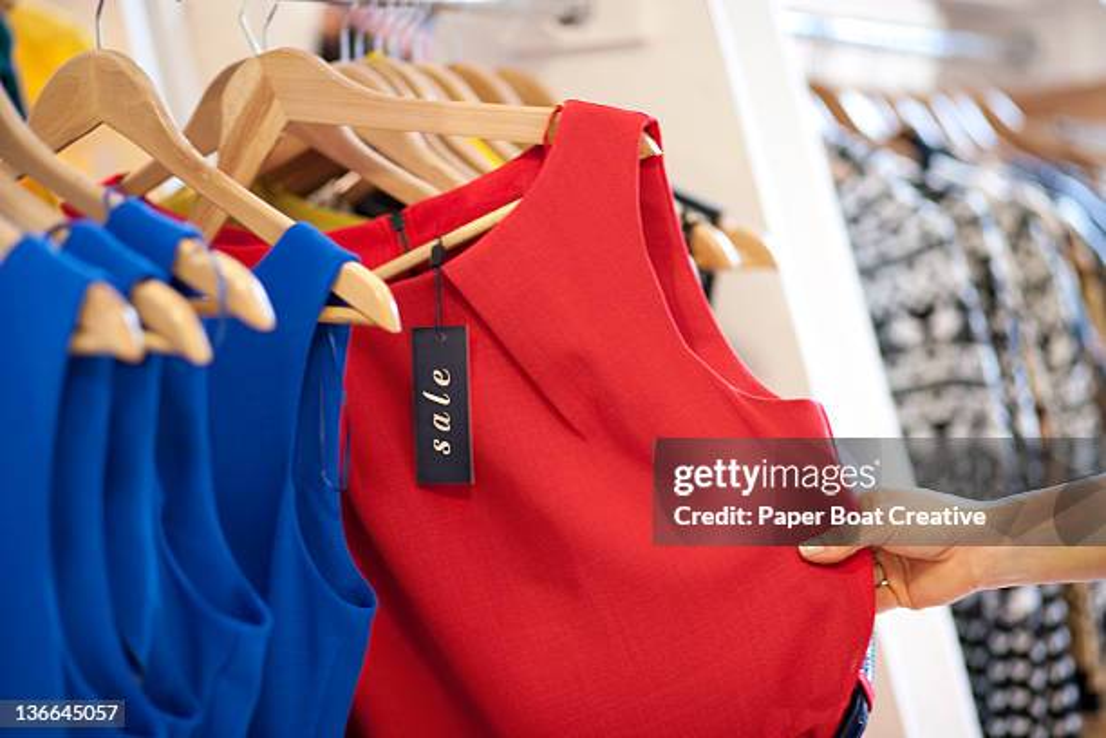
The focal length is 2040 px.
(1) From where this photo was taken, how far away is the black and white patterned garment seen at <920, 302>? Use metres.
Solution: Looks like 2.247 metres.
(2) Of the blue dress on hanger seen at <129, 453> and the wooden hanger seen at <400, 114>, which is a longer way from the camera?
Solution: the wooden hanger
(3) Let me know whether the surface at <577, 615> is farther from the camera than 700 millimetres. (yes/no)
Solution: yes
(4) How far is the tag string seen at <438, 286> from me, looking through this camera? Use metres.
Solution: It's about 1.325 metres away.
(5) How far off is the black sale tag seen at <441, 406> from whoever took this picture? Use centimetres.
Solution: That's 131.8 centimetres.
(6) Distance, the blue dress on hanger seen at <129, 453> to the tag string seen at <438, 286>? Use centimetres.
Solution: Roughly 29.6 centimetres in a straight line.
